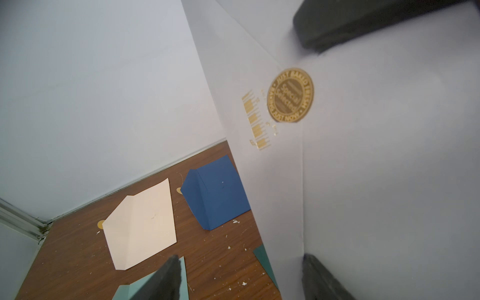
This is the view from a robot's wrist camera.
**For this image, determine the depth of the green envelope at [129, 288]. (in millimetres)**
316 mm

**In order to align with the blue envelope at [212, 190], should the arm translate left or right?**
left

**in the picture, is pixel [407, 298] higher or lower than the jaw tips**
lower

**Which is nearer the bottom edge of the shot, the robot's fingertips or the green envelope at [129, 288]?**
the green envelope at [129, 288]

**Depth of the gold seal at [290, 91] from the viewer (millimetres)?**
82 mm

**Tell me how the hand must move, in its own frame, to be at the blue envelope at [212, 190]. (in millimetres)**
left by 72 mm, down by 169 mm, forward by 300 mm

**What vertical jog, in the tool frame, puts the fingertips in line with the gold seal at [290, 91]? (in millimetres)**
up by 80 mm

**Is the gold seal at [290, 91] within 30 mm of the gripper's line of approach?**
no

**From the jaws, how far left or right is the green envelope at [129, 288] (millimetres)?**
left by 210 mm

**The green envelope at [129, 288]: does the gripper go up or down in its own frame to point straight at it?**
down

